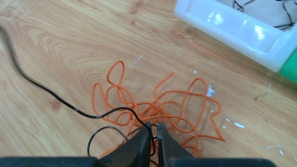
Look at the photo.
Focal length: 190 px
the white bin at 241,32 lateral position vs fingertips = 7.4 centimetres right
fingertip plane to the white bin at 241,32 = 7.1 centimetres
